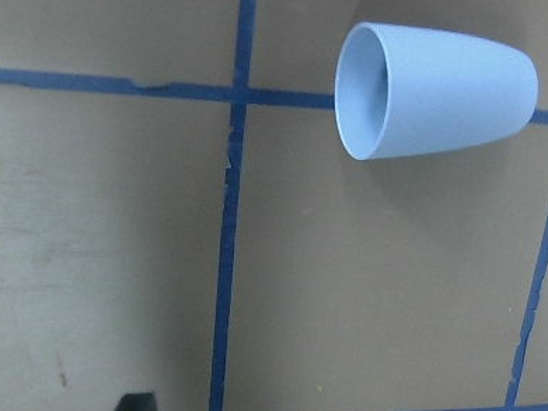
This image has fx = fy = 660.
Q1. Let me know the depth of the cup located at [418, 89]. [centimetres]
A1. ~35.2 centimetres

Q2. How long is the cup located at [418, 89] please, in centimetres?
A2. ~11.9 centimetres

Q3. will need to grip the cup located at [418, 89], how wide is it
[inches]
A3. ~2.7 inches

